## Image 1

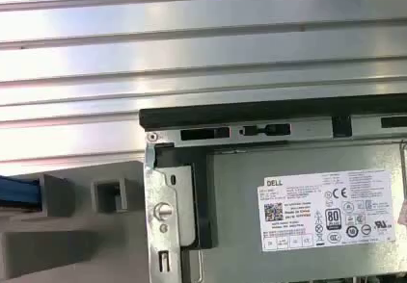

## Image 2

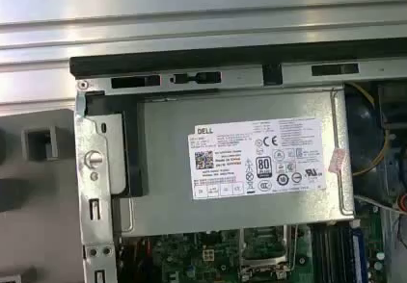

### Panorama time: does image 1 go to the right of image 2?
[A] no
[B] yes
[A] no

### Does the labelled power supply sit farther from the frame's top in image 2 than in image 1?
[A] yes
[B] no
[B] no

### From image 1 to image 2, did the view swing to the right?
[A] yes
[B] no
[A] yes

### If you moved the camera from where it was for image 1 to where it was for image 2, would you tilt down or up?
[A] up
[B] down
[B] down

